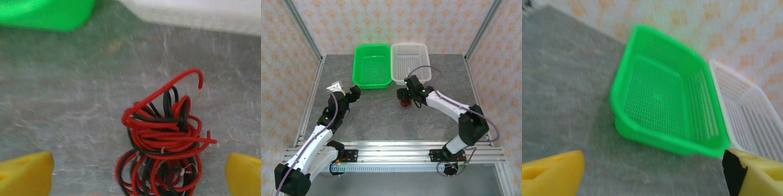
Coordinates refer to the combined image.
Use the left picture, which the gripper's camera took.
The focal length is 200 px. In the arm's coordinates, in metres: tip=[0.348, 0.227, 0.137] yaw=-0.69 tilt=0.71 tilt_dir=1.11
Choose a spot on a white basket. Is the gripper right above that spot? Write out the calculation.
White basket: at (204, 2)
Spot straight below the gripper: (156, 151)
Gap right in the image ~ 0.036 m
Gap up in the image ~ 0.090 m
Image right, in the arm's axes = (cos(yaw), sin(yaw)) = (cos(-0.69), sin(-0.69)) = (0.771, -0.637)
Image up, in the arm's axes = (-sin(yaw), cos(yaw)) = (0.637, 0.771)
Move = gap right * image right + gap up * image up = 0.036 * (0.771, -0.637) + 0.090 * (0.637, 0.771) = (0.085, 0.046) m
Target = tip + move = (0.348, 0.227) + (0.085, 0.046) = (0.433, 0.273) m
Distance to move = sqrt(0.085**2 + 0.046**2) = 0.097 m
Lined up (within 0.02 m)? 0.097 >= 0.02, so no
